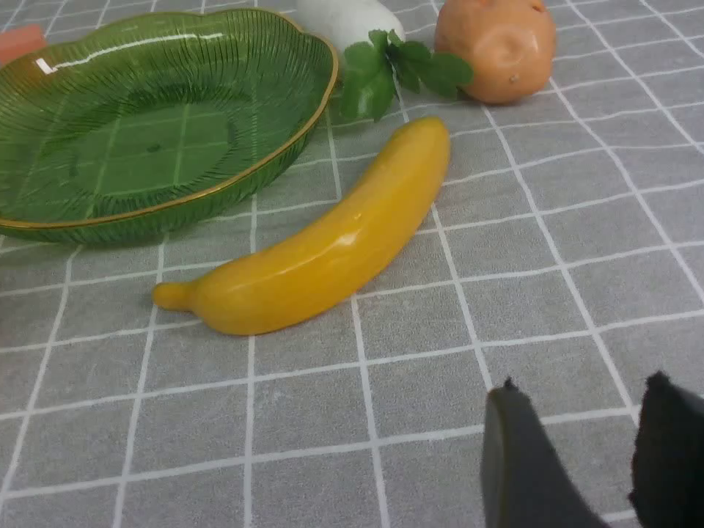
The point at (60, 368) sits 294 mm from the camera.
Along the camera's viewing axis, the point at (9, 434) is 270 mm out.
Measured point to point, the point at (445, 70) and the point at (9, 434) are 290 mm apart.
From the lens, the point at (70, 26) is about 605 mm away.
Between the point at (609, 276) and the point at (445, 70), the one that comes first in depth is the point at (609, 276).
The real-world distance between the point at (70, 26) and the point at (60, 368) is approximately 427 mm.
